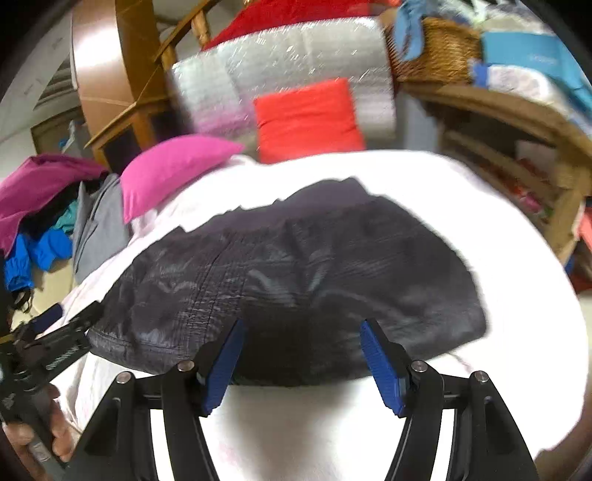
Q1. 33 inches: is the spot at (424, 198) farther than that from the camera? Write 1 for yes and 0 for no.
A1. 0

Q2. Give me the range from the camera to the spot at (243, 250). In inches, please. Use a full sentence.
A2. From the viewpoint of this photo, the spot at (243, 250) is 11 inches away.

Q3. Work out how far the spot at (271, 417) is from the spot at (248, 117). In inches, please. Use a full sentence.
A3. The 3D distance between the spot at (271, 417) and the spot at (248, 117) comes to 44 inches.

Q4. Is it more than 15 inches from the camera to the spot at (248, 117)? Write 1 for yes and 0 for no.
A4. 1

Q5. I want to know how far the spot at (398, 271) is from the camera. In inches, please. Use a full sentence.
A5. In camera coordinates, the spot at (398, 271) has a depth of 8 inches.

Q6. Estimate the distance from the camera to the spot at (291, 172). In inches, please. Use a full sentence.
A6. The camera's distance to the spot at (291, 172) comes out to 25 inches.

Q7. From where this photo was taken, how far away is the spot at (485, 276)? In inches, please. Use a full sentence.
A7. The estimated depth of the spot at (485, 276) from the camera is 9 inches.

